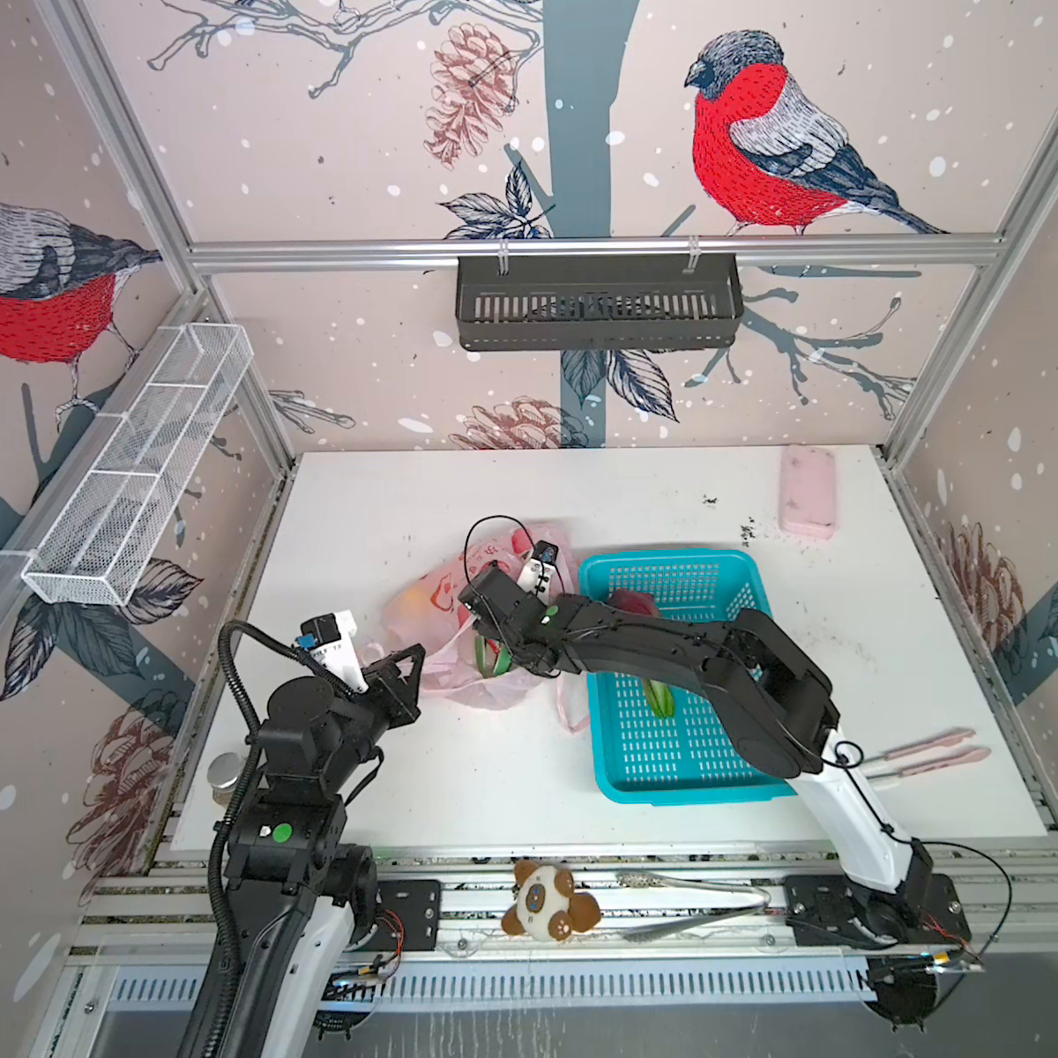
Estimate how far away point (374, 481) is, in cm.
122.0
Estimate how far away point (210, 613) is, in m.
1.053
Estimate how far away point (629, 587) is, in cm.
99.5
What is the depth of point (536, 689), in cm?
91.2
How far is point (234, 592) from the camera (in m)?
1.114
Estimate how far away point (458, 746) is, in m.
0.888
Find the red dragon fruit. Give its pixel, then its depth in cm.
(622, 600), 93.2 cm
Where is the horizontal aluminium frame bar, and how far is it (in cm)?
(200, 253), 96.3 cm
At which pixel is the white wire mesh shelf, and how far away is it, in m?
(112, 515), 0.745 m
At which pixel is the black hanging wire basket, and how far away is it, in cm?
(559, 301), 109.9 cm
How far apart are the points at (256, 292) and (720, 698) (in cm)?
94.7
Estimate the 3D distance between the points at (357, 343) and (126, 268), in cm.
34.3
